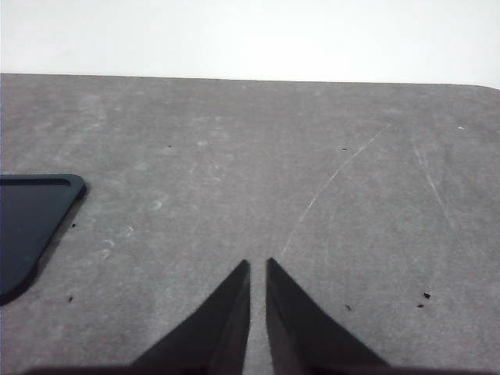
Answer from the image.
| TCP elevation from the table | 11.8 centimetres |
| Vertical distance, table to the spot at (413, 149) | 0.0 centimetres |
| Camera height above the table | 21.1 centimetres |
